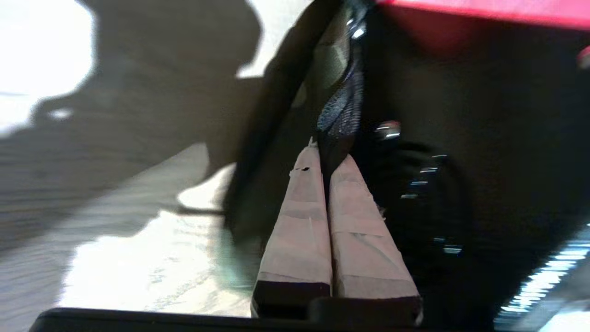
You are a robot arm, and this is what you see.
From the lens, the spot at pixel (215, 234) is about 261 millimetres away.
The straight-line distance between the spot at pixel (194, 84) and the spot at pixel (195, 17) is 40 millimetres.
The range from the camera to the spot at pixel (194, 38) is 187 millimetres.
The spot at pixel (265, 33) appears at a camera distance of 203 millimetres.
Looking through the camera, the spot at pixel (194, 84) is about 199 millimetres away.
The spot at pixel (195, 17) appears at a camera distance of 182 millimetres.
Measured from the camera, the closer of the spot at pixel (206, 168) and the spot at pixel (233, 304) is the spot at pixel (206, 168).
